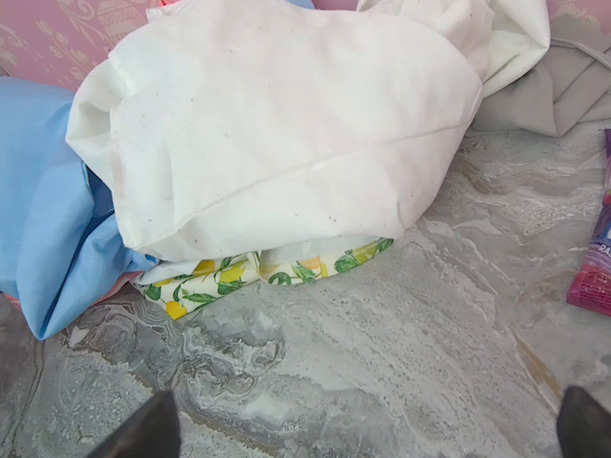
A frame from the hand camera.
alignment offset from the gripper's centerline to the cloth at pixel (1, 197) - 28.5 centimetres to the left, then 7.7 centimetres down
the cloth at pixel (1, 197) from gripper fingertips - 37.3 centimetres
